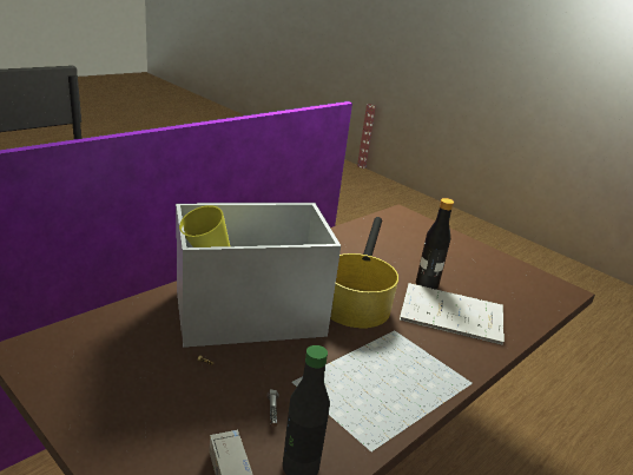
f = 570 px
Query: Give me the depth of the pot located at [363, 278]. Report lengths in millimeters. Leave out the unit.
Result: 1386
Query: How do the cup located at [203, 224] and the bottle located at [307, 419] compare, which is closer to the camera?
Result: bottle
Query: Looking at this photo, what's the depth of the surface at [185, 270]? Report lengths in millimeters. Leave out the unit.
Result: 1055
Query: Tell me the distance from the camera to the surface at [222, 302]. Report lengths in millimeters. Leave out the unit.
Result: 1108
Query: Distance of the bottle located at [307, 419] relative to the cup located at [203, 224]? Report lengths in millimeters. Leave out the unit.
Result: 493
Query: I need the actual distance from the pot located at [363, 278] to the surface at [292, 427], not the on-screen one. Report lengths in millimeters. Leave out the unit.
Result: 598
Query: For the surface at [565, 367] and the surface at [191, 340], which is farther from the camera?
Result: surface at [565, 367]
